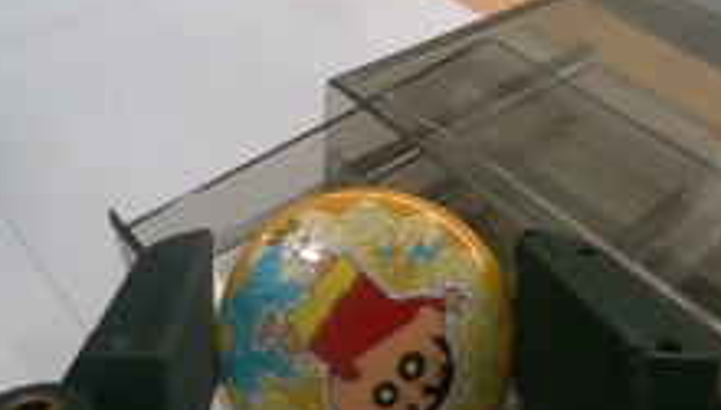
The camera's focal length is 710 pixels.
Is the point at (x=467, y=182) more remote from the camera than the round gold cartoon badge located at (x=362, y=336)?
Answer:
Yep
Estimate depth: the point at (x=247, y=336).
Answer:
Approximately 88 millimetres
Please determine whether the point at (x=345, y=355) is closer to the camera than the point at (x=483, y=119).
Answer:
Yep
Depth of the point at (x=273, y=401) from the viewer?
Answer:
Approximately 86 millimetres
Based on this photo, what's the distance between the point at (x=273, y=401) and the point at (x=345, y=355)?
Answer:
Approximately 11 millimetres
